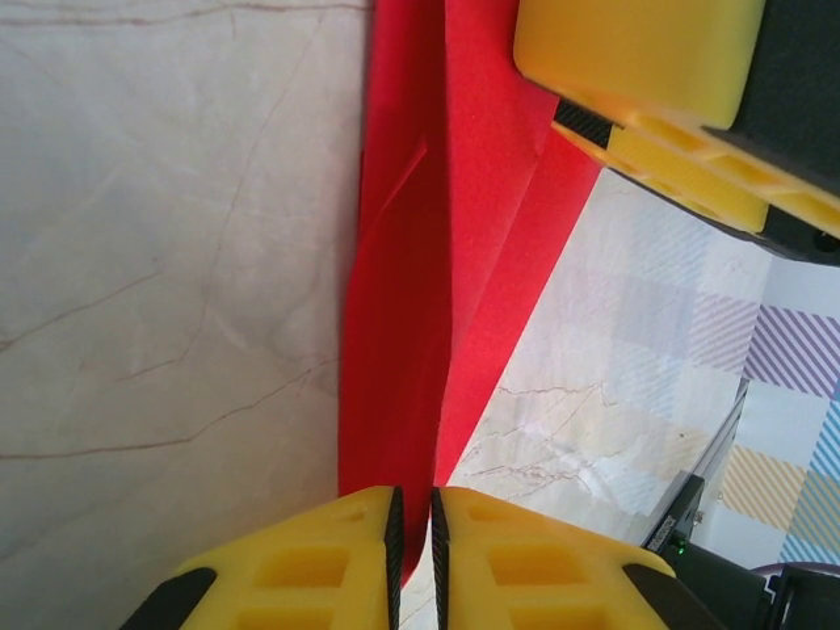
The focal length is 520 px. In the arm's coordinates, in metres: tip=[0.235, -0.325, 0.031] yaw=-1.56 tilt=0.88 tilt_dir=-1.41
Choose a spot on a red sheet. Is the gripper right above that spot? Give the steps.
Red sheet: pixel (474, 190)
Going straight down, the gripper lands at: (417, 511)
Gap right in the image ≈ 0.019 m
Gap up in the image ≈ 0.055 m
Image right, in the arm's axes = (cos(yaw), sin(yaw)) = (cos(-1.56), sin(-1.56)) = (0.011, -1.000)
Image up, in the arm's axes = (-sin(yaw), cos(yaw)) = (1.000, 0.011)
Move = gap right × image right + gap up × image up = 0.019 × (0.011, -1.000) + 0.055 × (1.000, 0.011) = (0.055, -0.018) m
Target = tip + move = (0.235, -0.325) + (0.055, -0.018) = (0.290, -0.343) m
Distance to move = √(0.055² + (-0.018)²) = 0.058 m
Lined up (within 0.02 m)? 0.058 ≥ 0.02, so no
